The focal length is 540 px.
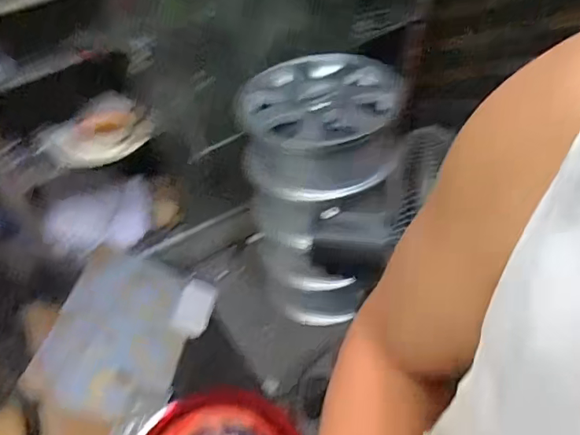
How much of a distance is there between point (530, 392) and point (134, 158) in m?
1.642

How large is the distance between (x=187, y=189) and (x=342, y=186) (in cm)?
74.6

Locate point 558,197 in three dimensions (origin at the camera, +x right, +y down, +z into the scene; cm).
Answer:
(9.9, -0.8, 19.8)

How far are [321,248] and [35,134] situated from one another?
1043 millimetres

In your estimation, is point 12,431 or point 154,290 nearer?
point 12,431

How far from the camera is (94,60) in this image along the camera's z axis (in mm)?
1580

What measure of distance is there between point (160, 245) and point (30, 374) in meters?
0.592

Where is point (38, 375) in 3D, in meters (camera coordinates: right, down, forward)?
(-0.648, 0.408, 1.386)

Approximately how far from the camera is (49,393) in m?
1.381

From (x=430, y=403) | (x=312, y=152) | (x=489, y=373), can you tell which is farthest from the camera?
(x=312, y=152)

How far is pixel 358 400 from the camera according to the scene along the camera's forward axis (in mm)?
390

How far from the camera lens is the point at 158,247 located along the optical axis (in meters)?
1.815

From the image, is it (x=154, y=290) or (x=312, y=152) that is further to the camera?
(x=154, y=290)

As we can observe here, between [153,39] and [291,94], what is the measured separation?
44.9 centimetres

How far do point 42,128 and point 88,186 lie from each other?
248 millimetres

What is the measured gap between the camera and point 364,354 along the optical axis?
1.282 ft

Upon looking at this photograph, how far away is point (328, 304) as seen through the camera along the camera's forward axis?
5.354ft

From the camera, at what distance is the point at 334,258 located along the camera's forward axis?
0.994 m

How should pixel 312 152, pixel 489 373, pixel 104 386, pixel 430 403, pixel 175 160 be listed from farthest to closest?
pixel 175 160
pixel 104 386
pixel 312 152
pixel 430 403
pixel 489 373

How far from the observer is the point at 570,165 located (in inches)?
7.67

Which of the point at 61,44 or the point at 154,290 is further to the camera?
the point at 154,290

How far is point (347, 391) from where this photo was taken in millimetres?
396

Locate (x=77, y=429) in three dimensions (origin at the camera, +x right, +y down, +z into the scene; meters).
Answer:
(-0.555, 0.555, 1.405)
